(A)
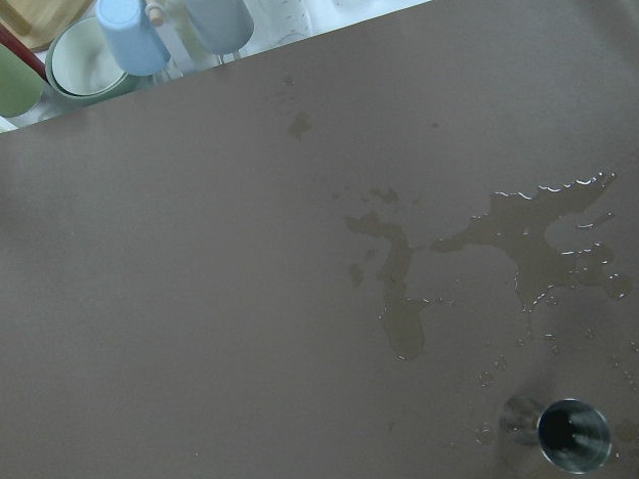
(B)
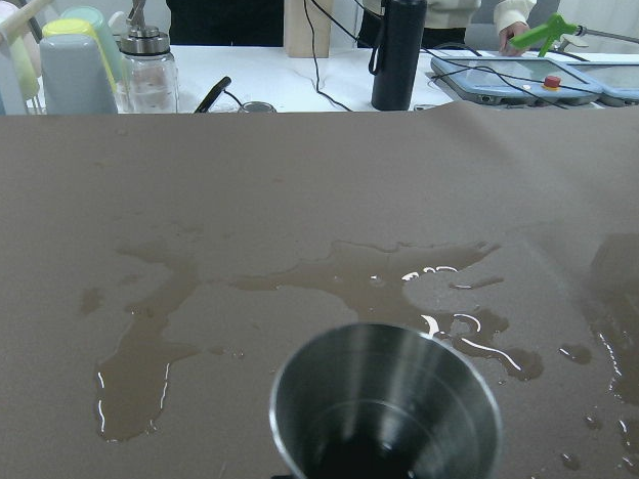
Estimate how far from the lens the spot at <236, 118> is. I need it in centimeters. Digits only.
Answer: 51.3
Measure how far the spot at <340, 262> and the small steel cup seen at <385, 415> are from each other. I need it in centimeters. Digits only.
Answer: 19.0
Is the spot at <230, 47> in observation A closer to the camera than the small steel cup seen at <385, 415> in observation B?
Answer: No.
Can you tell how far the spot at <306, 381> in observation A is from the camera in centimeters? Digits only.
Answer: 43.5
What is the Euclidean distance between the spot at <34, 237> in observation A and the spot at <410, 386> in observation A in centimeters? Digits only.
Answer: 41.5
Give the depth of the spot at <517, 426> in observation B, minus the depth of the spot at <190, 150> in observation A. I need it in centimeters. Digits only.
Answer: -28.3
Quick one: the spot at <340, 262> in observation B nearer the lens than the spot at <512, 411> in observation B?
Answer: No.
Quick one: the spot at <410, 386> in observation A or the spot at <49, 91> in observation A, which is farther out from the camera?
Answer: spot at <49, 91> in observation A
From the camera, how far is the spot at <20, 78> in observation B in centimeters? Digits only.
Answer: 50.1
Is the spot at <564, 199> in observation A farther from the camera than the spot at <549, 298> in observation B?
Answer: Yes.
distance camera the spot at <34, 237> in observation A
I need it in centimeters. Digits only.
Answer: 50.6
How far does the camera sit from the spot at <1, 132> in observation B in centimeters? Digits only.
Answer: 44.5
